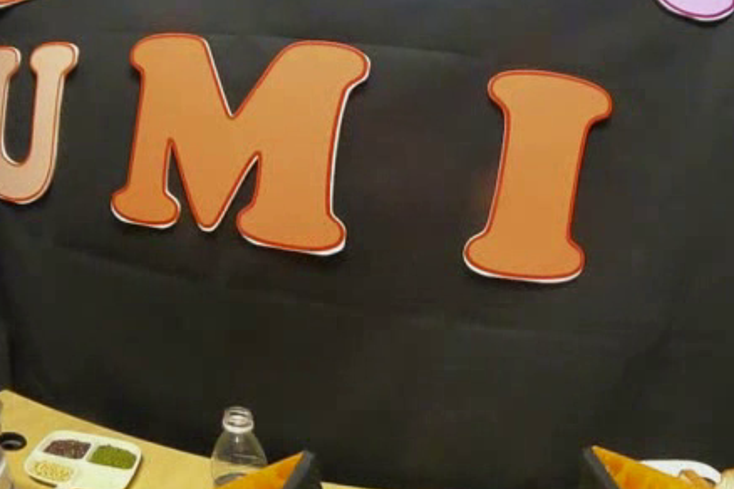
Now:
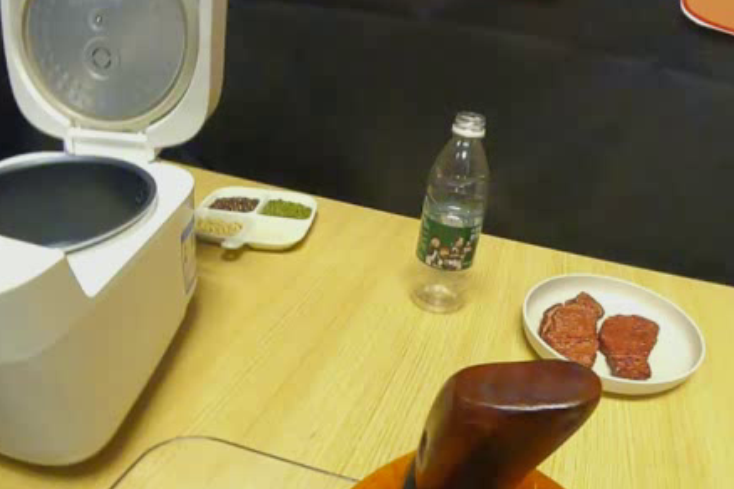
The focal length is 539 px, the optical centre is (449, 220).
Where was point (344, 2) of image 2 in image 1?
[149, 261]
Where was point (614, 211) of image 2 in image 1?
[422, 451]
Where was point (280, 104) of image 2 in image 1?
[108, 350]
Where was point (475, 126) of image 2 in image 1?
[244, 420]
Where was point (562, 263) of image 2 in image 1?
out of view
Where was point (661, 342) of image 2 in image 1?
out of view
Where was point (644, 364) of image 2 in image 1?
out of view
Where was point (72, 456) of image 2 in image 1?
out of view
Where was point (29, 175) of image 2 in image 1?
out of view
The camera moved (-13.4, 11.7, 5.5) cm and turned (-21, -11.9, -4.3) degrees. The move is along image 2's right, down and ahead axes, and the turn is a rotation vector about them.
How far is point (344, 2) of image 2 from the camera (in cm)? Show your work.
In image 1: (149, 261)
Lens distortion: too large to triangulate
Depth by eye: about 69.5 cm
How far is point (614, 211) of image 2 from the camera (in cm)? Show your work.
In image 1: (422, 451)
Lens distortion: too large to triangulate
Depth by eye: about 75.4 cm
